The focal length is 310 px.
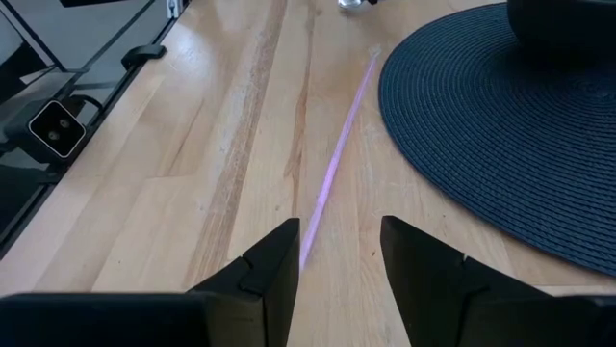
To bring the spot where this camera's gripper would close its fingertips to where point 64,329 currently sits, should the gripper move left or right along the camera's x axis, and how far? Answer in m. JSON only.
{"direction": "left", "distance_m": 0.039}

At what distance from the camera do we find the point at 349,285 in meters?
0.20

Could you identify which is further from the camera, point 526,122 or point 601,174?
point 526,122

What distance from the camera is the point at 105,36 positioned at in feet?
8.24

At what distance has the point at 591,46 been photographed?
0.872 feet

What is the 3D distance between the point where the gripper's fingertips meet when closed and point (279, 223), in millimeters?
132

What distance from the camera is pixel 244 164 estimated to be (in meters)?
0.28

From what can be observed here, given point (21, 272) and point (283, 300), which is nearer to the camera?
point (283, 300)

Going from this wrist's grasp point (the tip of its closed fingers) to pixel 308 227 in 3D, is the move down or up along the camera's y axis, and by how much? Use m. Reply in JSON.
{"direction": "down", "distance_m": 0.021}

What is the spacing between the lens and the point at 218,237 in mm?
234

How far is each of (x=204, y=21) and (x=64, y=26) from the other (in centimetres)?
319.7

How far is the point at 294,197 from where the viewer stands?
0.25 m

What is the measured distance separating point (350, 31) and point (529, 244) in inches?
12.83

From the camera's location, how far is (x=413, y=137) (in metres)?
0.27

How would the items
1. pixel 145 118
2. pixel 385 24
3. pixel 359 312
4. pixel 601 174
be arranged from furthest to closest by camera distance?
pixel 385 24 > pixel 145 118 > pixel 601 174 > pixel 359 312

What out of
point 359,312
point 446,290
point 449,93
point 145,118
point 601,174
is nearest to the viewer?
point 446,290

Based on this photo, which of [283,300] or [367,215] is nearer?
[283,300]

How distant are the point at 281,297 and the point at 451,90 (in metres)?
0.30

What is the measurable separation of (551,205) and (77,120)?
43.0 cm

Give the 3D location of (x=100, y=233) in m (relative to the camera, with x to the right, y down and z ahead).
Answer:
(-0.168, 0.048, 0.249)

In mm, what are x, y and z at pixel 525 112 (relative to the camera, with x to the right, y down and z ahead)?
(192, -55, 273)

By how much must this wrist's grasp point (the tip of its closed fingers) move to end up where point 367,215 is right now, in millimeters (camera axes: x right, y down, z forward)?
(33, 12, 122)

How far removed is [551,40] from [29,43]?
2907 mm

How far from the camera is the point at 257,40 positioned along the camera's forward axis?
1.392 ft

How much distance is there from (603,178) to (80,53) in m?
3.06

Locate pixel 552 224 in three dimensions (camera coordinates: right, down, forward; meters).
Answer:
(0.163, 0.033, 0.205)

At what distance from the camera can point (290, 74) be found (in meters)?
0.36
